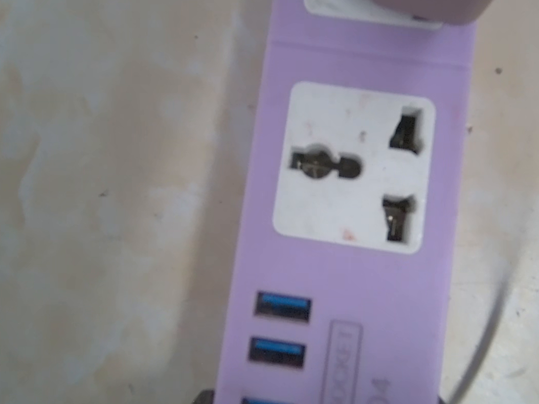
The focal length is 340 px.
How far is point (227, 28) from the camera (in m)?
0.103
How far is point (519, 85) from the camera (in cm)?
10.1
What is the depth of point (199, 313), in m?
0.097
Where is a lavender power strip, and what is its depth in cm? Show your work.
Position in the image: (334, 333)
Edge pixels: (246, 185), (457, 207)
Apparent span = √((457 − 246)² + (207 − 185)²) = 212 px
Real span ≈ 4.3 cm
Depth = focal length × real span / apparent span = 340 × 4.3 / 212 = 6.9 cm
